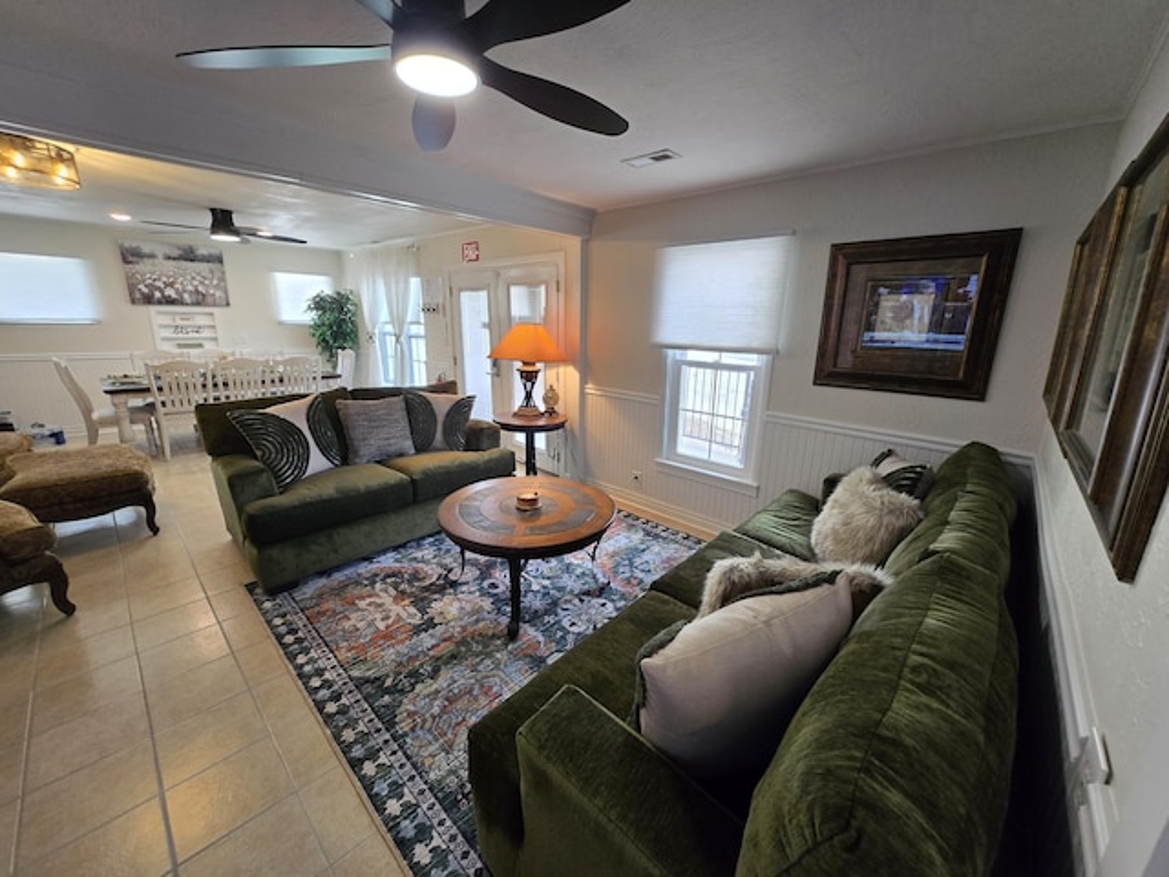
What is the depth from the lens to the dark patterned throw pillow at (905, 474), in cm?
199.0
